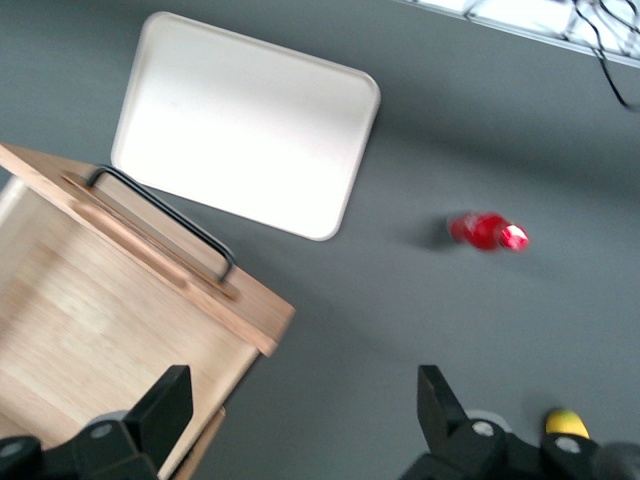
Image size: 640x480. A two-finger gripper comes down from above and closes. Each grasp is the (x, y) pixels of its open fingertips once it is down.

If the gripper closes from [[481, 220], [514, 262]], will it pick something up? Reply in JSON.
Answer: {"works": true}

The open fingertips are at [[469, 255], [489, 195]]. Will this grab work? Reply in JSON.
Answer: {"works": false, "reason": "misses"}

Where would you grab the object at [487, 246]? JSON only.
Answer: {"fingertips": [[496, 255], [505, 212]]}

